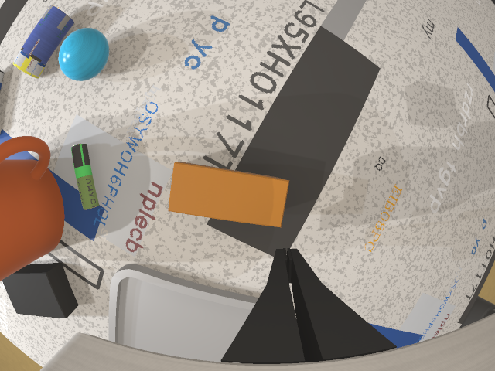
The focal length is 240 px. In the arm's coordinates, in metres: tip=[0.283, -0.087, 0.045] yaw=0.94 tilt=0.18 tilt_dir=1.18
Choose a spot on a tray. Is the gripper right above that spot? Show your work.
Tray: pixel (174, 314)
Where the gripper would land: (272, 237)
Gap right in the picture ≈ -0.085 m
Gap up in the picture ≈ -0.066 m
Picture right, in the arm's axes = (cos(yaw), sin(yaw)) = (cos(0.94), sin(0.94)) = (0.590, 0.808)
Picture up, in the arm's axes = (-sin(yaw), cos(yaw)) = (-0.808, 0.590)
Move = gap right × picture right + gap up × picture up = -0.085 × (0.590, 0.808) + (-0.066) × (-0.808, 0.590) = (0.003, -0.108) m
Goal = tip + move = (0.283, -0.087) + (0.003, -0.108) = (0.286, -0.195) m
Distance to move = √(0.003² + (-0.108)²) = 0.108 m
Lined up (within 0.02 m)? 0.108 ≥ 0.02, so no
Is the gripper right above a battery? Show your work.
Battery: pixel (84, 176)
Where the gripper would land: (272, 237)
Gap right in the picture ≈ -0.145 m
Gap up in the picture ≈ 0.053 m
Picture right, in the arm's axes = (cos(yaw), sin(yaw)) = (cos(0.94), sin(0.94)) = (0.590, 0.808)
Picture up, in the arm's axes = (-sin(yaw), cos(yaw)) = (-0.808, 0.590)
Move = gap right × picture right + gap up × picture up = -0.145 × (0.590, 0.808) + 0.053 × (-0.808, 0.590) = (-0.128, -0.086) m
Goal = tip + move = (0.283, -0.087) + (-0.128, -0.086) = (0.155, -0.173) m
Distance to move = √((-0.128)² + (-0.086)²) = 0.154 m
Lined up (within 0.02 m)? 0.154 ≥ 0.02, so no
